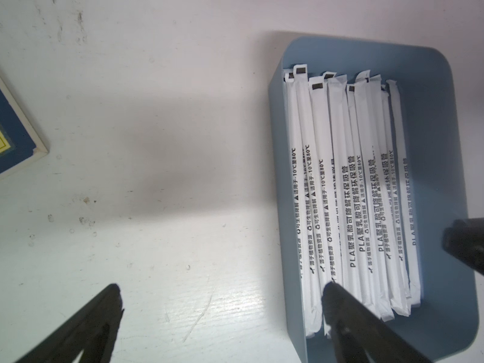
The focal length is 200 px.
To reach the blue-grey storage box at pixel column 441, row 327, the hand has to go right.
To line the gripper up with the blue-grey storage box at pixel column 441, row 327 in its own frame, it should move 218 mm right and 132 mm down.
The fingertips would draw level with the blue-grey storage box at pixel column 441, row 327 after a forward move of 58 mm.
